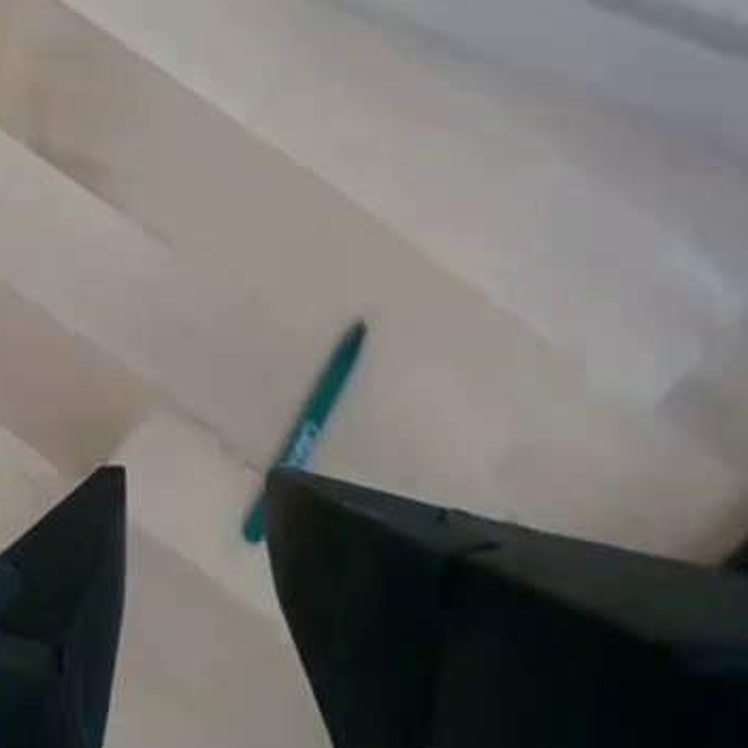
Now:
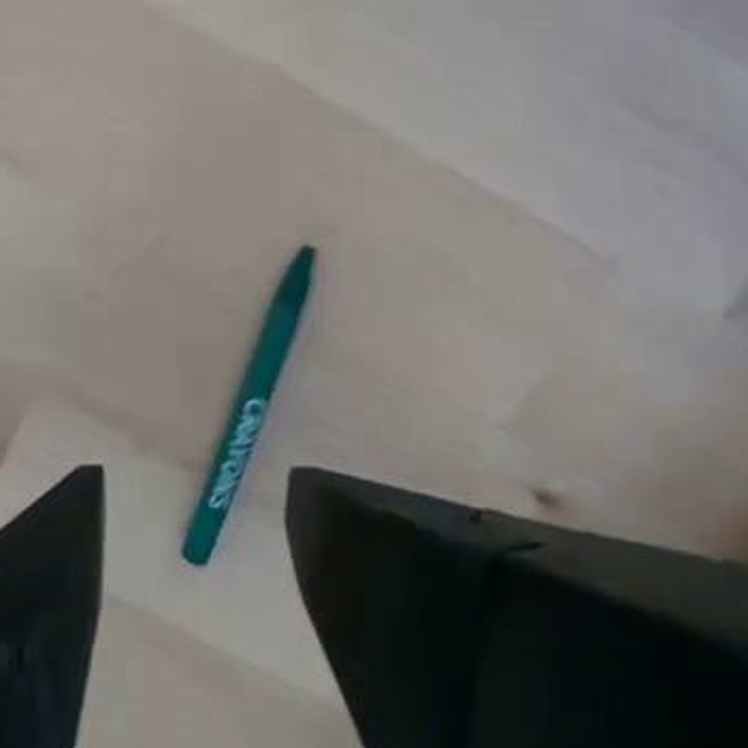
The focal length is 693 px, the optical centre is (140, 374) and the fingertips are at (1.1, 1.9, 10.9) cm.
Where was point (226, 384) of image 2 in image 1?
[291, 411]
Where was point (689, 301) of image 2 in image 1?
[631, 393]
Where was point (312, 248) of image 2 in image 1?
[363, 323]
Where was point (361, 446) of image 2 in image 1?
[387, 470]
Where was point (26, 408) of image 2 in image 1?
[141, 411]
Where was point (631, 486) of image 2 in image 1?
[587, 517]
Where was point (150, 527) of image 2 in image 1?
[221, 513]
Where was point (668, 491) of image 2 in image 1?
[613, 523]
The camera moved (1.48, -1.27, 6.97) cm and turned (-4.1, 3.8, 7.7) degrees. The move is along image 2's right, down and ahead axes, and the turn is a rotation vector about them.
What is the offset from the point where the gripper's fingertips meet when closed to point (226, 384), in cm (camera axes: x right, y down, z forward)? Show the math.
Same point in image 1: (291, 411)
Lens distortion: small
Corrected for the turn = (291, 411) rotated by (4.1, -3.8, -7.7) degrees = (244, 344)
Disparity in y = 344 - 384 = -40 px
Pixels from centre = 344 - 374 = -30 px
Depth = (focal length * move down - pixels from centre * move ahead) / disparity = (693 * (-1.27) - (-30) * 6.97) / (-40) = (-880.11 - (-209.1)) / (-40) = -671.01 / (-40) = 16.8 cm
Right of the camera = (x - centre x) * depth / focal length = (226 - 140) * 16.8 / 693 = 2.1 cm
Down from the camera = (y - centre y) * depth / focal length = (384 - 374) * 16.8 / 693 = 0.2 cm
Offset = (right, down, depth) - fingertips = (2.1, 0.2, 16.8) - (1.1, 1.9, 10.9) = (1.0, -1.7, 5.9) cm
Between the fingers? no
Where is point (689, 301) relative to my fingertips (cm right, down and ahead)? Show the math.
Same point in image 1: (631, 393)
Lens distortion: small
Corrected for the turn = (631, 393) rotated by (4.1, -3.8, -7.7) degrees = (562, 283)
Disparity in x = 562 - 689 = -127 px
Pixels from centre = 562 - 140 = 422 px
Depth = (focal length * move right - pixels from centre * move ahead) / disparity = (693 * 1.48 - 422 * 6.97) / (-127) = (1025.64 - 2941.34) / (-127) = -1915.7 / (-127) = 15.1 cm
Right of the camera: about 12.2 cm
Down from the camera: about -1.6 cm
Offset = (right, down, depth) - fingertips = (12.2, -1.6, 15.1) - (1.1, 1.9, 10.9) = (11.1, -3.5, 4.2) cm
Between the fingers? no
